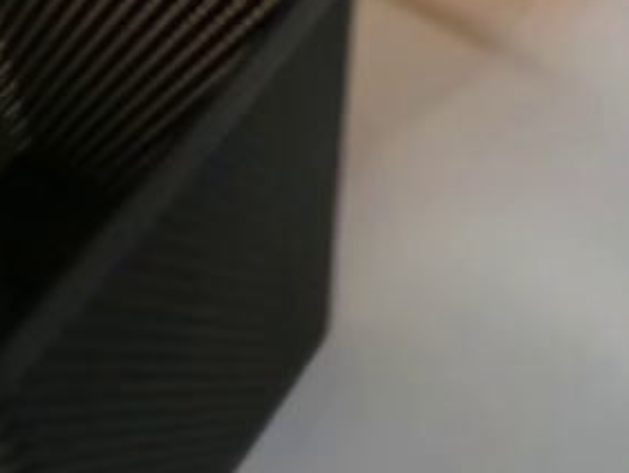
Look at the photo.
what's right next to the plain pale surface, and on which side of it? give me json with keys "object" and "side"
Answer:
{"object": "dark ridged container-like object", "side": "left"}
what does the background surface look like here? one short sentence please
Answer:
it's a smooth, plain, pale greyish surface that turns a bit warmer and more tan toward the top.
delta depth the point at column 406, row 1 vs the point at column 88, row 99?
Answer:
around 6.0 cm
how far apart the point @ column 30, row 254 and the point at column 386, row 339
Answer:
around 6.9 cm
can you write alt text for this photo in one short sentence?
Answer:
a blurry close-up of a dark, ridged, box-like object against a pale grey surface.
How long would a straight line from the point at column 560, row 406 to the point at column 406, row 1 be?
Answer:
around 10.0 cm
